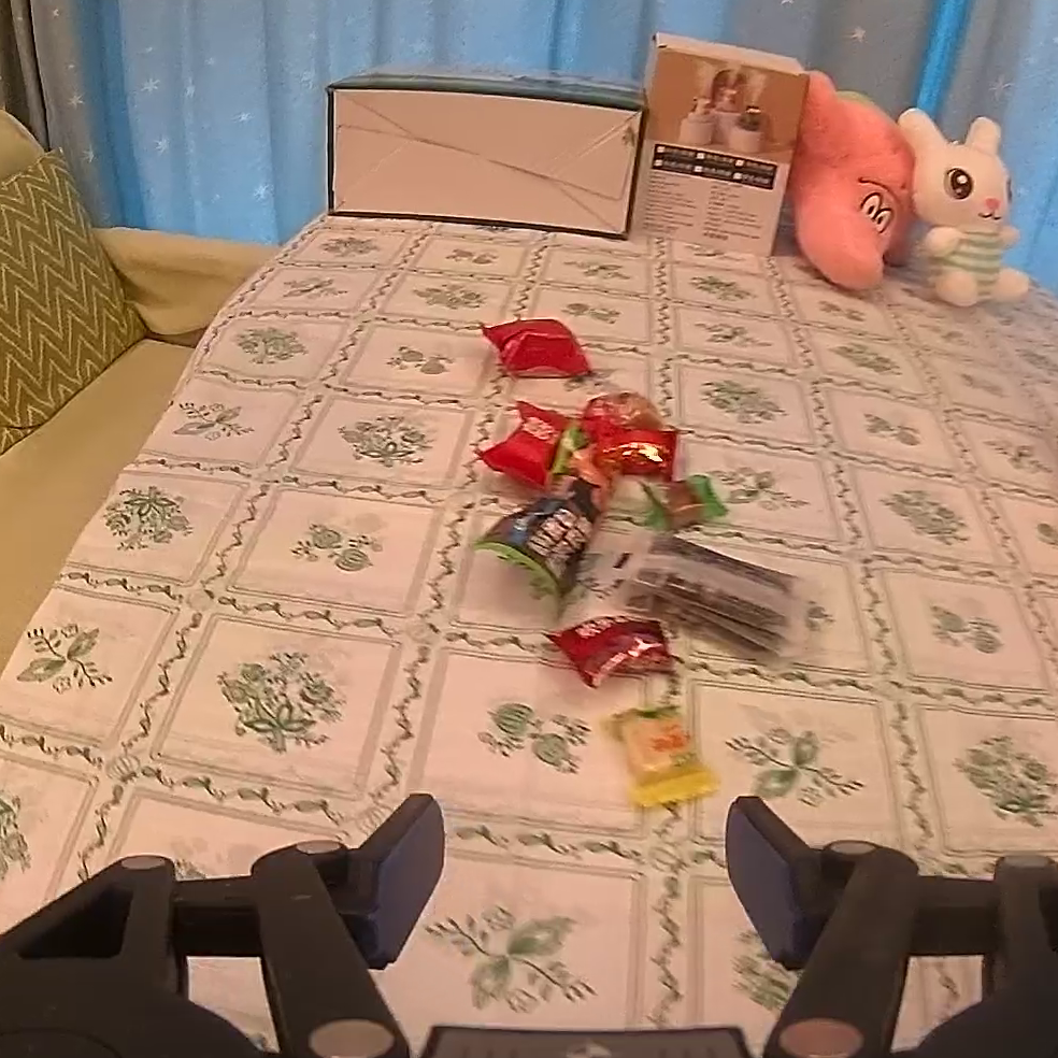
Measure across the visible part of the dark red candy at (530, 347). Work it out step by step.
Physical span ≈ 5.2 cm
Opposite edges: (495, 347), (581, 347)
Span in the image = 581 - 495 = 86 px
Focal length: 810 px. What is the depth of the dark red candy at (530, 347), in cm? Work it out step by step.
Distance from the camera = focal length * physical span / span in the image = 810 * 5.2 / 86 = 49.0 cm
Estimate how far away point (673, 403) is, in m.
0.478
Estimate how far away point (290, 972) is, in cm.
7.0
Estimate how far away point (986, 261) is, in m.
0.643
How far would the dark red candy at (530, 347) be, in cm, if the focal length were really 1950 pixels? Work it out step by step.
Distance from the camera = focal length * physical span / span in the image = 1950 * 5.2 / 86 = 117.9 cm
